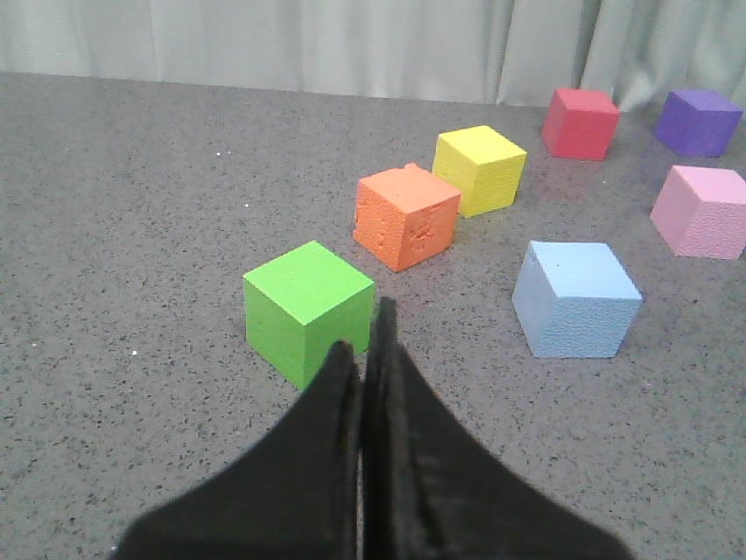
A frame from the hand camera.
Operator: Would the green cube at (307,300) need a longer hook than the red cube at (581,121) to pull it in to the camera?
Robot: no
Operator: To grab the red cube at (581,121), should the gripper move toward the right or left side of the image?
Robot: right
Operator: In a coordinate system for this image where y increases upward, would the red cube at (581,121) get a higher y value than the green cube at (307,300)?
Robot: yes
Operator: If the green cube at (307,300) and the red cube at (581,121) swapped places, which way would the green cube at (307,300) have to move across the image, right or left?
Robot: right
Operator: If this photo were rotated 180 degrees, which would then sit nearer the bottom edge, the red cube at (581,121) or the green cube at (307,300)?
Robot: the red cube
